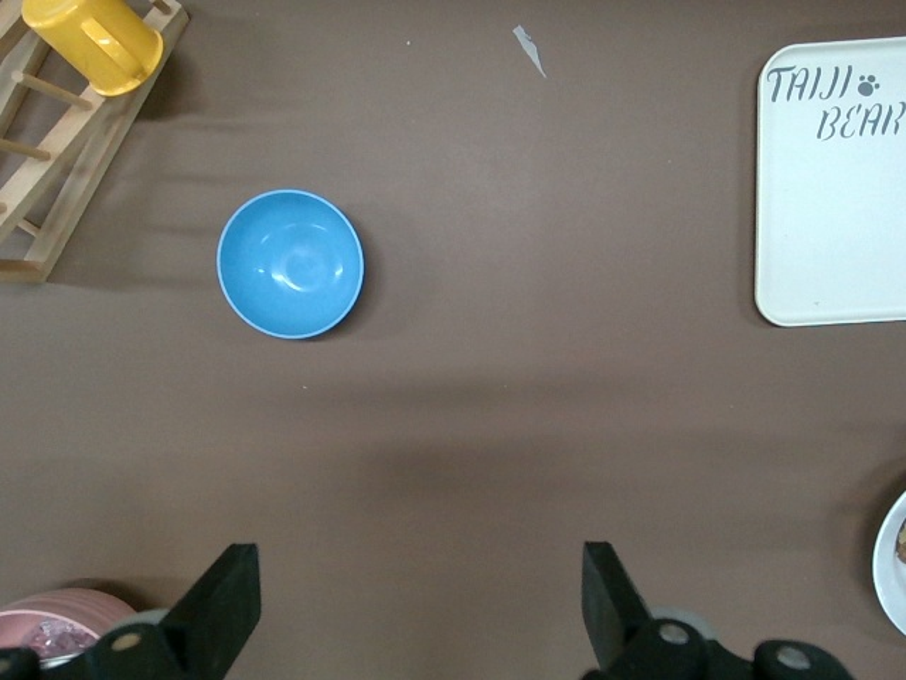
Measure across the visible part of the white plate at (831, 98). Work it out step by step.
Physical span ≈ 26.5 cm
Opposite edges: (830, 43), (830, 322)
Apparent span = 322 - 43 = 279 px
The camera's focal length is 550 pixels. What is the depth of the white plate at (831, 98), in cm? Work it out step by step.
Depth = focal length × physical span / apparent span = 550 × 26.5 / 279 = 52.2 cm
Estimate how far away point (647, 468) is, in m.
0.574
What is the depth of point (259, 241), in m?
0.525
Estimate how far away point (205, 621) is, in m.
0.119
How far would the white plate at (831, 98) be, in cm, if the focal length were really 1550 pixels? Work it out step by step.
Depth = focal length × physical span / apparent span = 1550 × 26.5 / 279 = 147.2 cm
